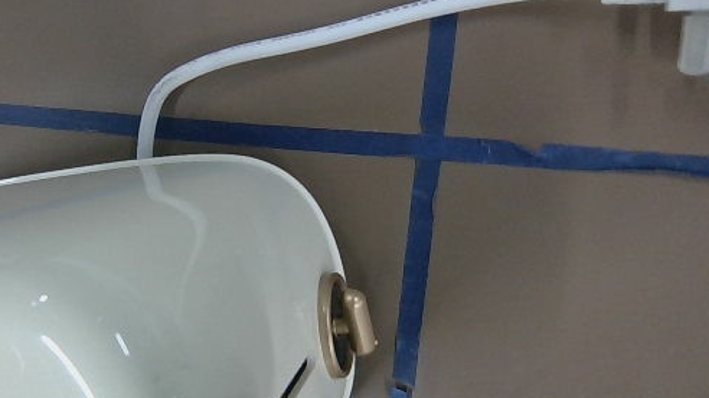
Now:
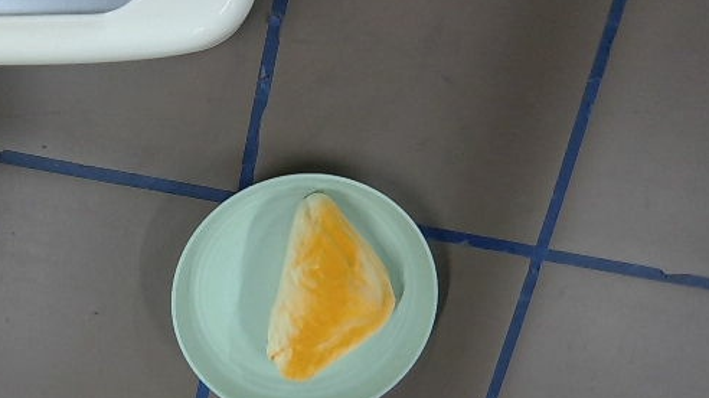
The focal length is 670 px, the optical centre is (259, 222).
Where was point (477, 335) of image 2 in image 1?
out of view
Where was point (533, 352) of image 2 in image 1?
out of view
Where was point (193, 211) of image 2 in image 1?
out of view
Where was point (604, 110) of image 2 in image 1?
out of view
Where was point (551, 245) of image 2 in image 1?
out of view
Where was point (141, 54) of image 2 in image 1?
out of view
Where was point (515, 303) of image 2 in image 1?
out of view
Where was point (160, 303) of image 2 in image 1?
out of view
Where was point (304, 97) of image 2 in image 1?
out of view
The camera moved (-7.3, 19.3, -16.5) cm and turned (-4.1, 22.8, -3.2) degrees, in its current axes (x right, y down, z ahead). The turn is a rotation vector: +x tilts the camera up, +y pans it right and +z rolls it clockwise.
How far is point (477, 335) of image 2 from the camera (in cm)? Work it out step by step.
In image 1: out of view, so can't triangulate
Estimated depth ≈ 54.1 cm
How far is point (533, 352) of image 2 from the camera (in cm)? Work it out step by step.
In image 1: out of view, so can't triangulate
Estimated depth ≈ 54.9 cm
